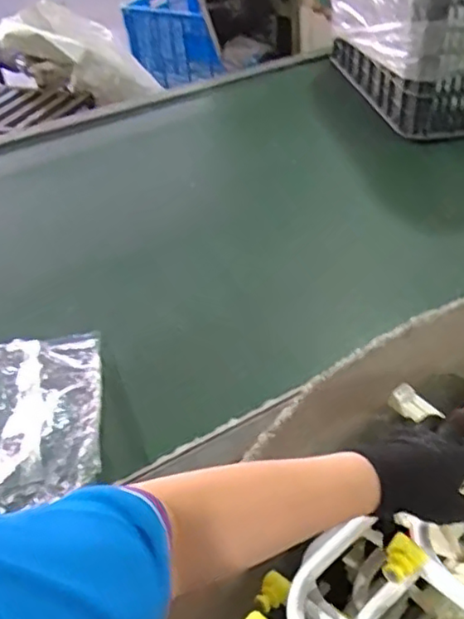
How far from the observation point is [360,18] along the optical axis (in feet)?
4.776

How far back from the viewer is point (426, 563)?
0.460 meters

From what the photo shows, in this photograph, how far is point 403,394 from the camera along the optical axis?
701 millimetres

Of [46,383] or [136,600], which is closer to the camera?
[136,600]

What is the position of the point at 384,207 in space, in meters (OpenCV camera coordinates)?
(0.353, -0.234, 1.400)

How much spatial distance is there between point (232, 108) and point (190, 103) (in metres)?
0.102

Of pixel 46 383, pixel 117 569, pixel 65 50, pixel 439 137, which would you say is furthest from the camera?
pixel 65 50

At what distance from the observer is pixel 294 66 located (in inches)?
62.87

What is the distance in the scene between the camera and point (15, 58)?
2.151 m

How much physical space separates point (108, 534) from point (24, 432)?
1.546 feet

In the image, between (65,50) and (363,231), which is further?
(65,50)

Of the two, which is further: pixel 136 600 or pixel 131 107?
pixel 131 107

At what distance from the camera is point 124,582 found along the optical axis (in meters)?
0.318

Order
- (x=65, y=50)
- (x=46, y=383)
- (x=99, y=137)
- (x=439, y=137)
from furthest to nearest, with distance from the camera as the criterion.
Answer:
(x=65, y=50) → (x=99, y=137) → (x=439, y=137) → (x=46, y=383)

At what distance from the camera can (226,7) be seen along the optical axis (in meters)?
2.169

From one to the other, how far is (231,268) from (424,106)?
54.8cm

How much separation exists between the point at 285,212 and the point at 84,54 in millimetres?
1060

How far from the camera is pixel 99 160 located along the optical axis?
4.746 ft

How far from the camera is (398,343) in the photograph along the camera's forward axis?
2.320 feet

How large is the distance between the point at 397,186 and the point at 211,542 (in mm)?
1147

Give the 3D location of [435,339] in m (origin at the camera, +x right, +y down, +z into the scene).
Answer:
(0.246, 0.036, 0.725)

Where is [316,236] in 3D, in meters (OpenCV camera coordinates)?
(0.205, -0.175, 1.469)

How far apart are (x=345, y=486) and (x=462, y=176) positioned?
106.8cm
